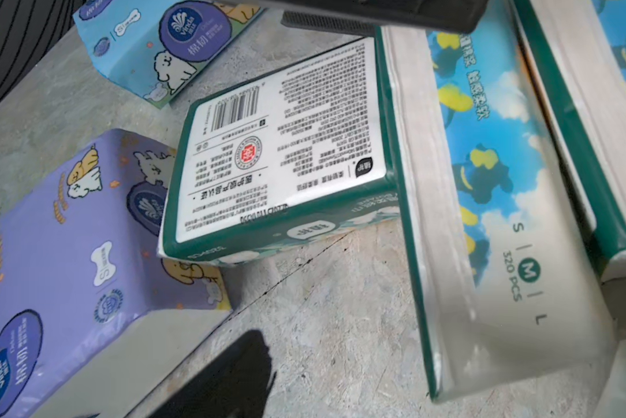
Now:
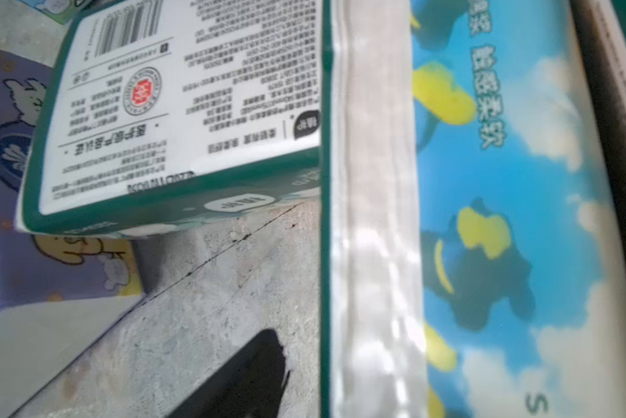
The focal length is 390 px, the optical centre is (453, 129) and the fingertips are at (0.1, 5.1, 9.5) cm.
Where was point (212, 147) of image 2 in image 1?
[300, 187]
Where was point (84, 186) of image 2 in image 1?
[208, 220]
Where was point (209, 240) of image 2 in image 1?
[280, 266]
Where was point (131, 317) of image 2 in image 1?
[221, 330]
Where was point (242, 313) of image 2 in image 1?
[308, 319]
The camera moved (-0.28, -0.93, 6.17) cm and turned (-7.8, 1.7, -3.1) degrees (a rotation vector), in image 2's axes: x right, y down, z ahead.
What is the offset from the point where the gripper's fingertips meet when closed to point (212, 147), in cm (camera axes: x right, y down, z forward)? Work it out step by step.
In image 1: (300, 187)
Lens distortion: small
With the camera's turn undone = (300, 187) rotated by (7.8, -1.7, 3.1) degrees = (287, 125)
Shift in x = 287 − 212 = 75 px
Pixels from centre = 287 − 453 = -166 px
Depth = (focal length × move right − pixels from centre × move ahead) ÷ shift = (390 × (-0.28) − (-166) × 6.17) ÷ 75 = (-109.2 − (-1024.22)) ÷ 75 = 915.02 ÷ 75 = 12.2 cm
Right of the camera = (x − centre x) × depth ÷ focal length = (212 − 453) × 12.2 ÷ 390 = -7.5 cm
Down from the camera = (y − centre y) × depth ÷ focal length = (147 − 129) × 12.2 ÷ 390 = 0.6 cm
From the fingertips = (right, down, depth) − fingertips = (-7.5, 0.6, 12.2) − (0.1, 5.1, 9.5) = (-7.6, -4.5, 2.7) cm
Would the fingertips close on that exact spot? no
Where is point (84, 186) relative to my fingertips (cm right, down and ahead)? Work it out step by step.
In image 1: (208, 220)
Lens distortion: small
With the camera's turn undone = (208, 220) rotated by (7.8, -1.7, 3.1) degrees = (194, 153)
Shift in x = 194 − 84 = 110 px
Pixels from centre = 194 − 453 = -259 px
Depth = (focal length × move right − pixels from centre × move ahead) ÷ shift = (390 × (-0.28) − (-259) × 6.17) ÷ 110 = (-109.2 − (-1598.03)) ÷ 110 = 1488.83 ÷ 110 = 13.5 cm
Right of the camera = (x − centre x) × depth ÷ focal length = (84 − 453) × 13.5 ÷ 390 = -12.8 cm
Down from the camera = (y − centre y) × depth ÷ focal length = (186 − 129) × 13.5 ÷ 390 = 2.0 cm
From the fingertips = (right, down, depth) − fingertips = (-12.8, 2.0, 13.5) − (0.1, 5.1, 9.5) = (-12.9, -3.1, 4.0) cm
Would the fingertips close on that exact spot? no
